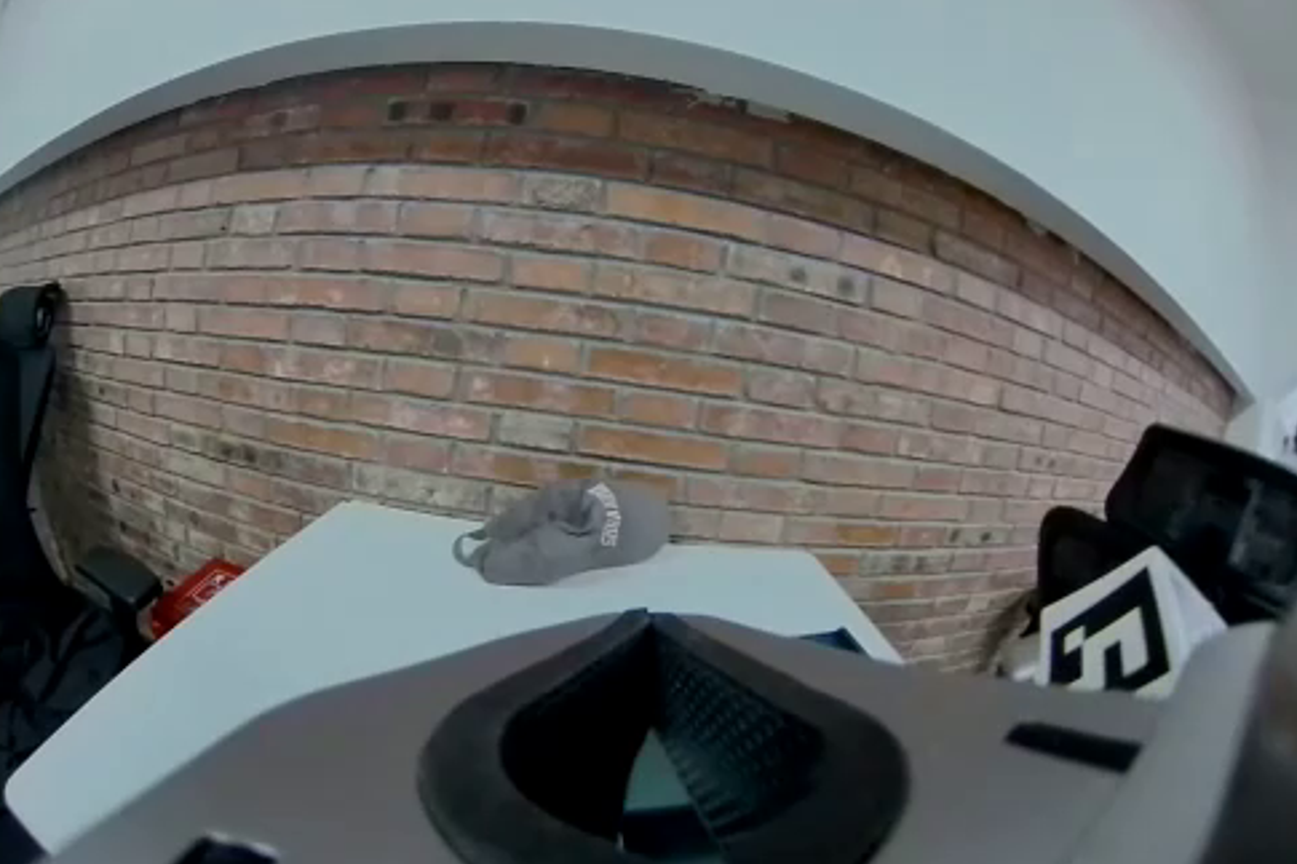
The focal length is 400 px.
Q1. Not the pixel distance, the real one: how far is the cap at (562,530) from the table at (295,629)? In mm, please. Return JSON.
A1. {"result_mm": 315}

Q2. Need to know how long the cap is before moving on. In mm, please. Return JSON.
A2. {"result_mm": 287}

